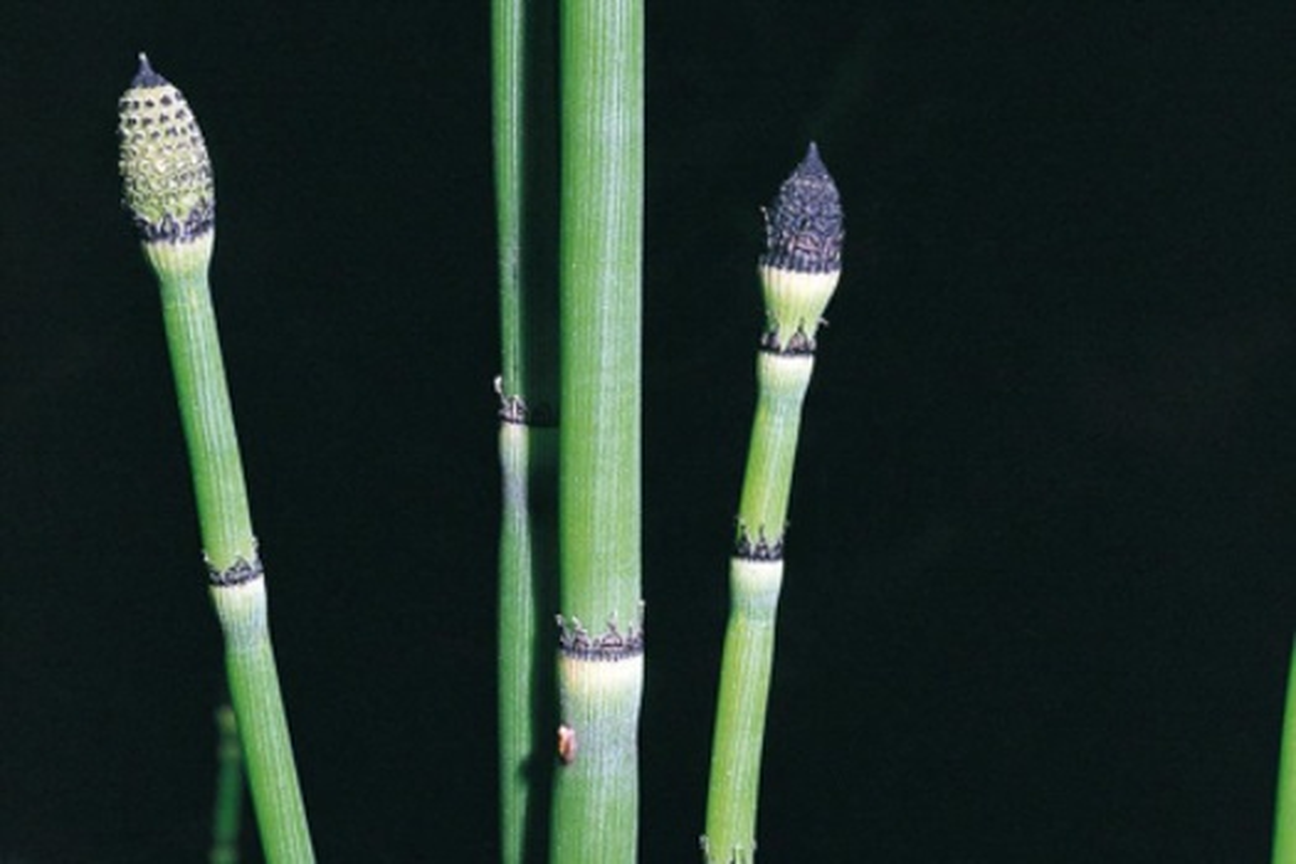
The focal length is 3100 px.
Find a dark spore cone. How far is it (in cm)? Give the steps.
Position in the image: (805, 220)
Opposite edges: (801, 272), (815, 146)
Span in pixels = sqrt((815 - 801)^2 + (272 - 146)^2) = 127 px
Real span ≈ 1.4 cm
Depth = focal length * real span / span in pixels = 3100 * 1.4 / 127 = 34.2 cm
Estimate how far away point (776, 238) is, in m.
0.335
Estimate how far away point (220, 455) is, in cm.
34.2
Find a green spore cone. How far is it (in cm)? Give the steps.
Position in the image: (164, 161)
Opposite edges: (141, 55), (181, 243)
Span in pixels = sqrt((181 - 141)^2 + (243 - 55)^2) = 192 px
Real span ≈ 2.1 cm
Depth = focal length * real span / span in pixels = 3100 * 2.1 / 192 = 33.9 cm
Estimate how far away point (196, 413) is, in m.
0.338
